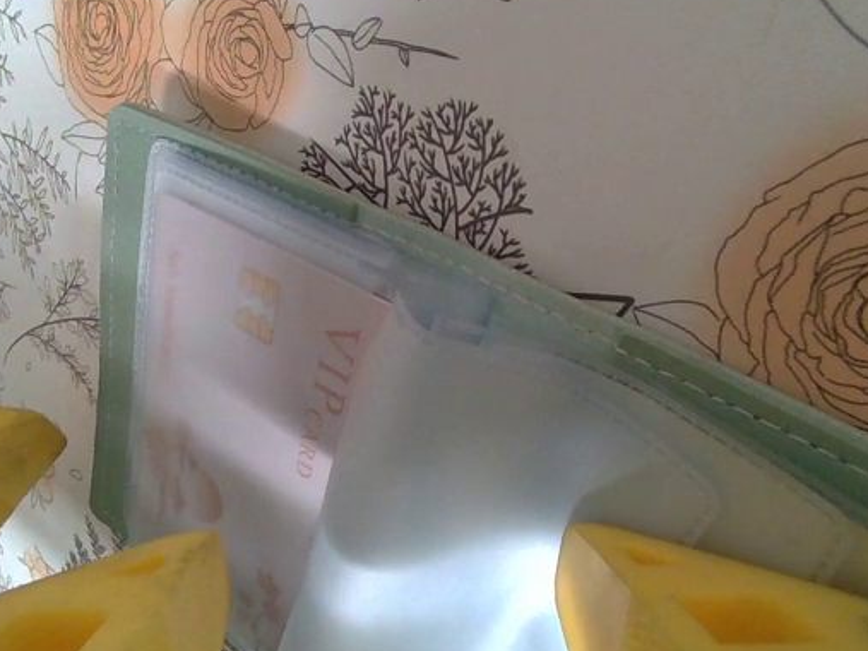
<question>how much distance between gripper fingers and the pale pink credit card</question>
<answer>42 mm</answer>
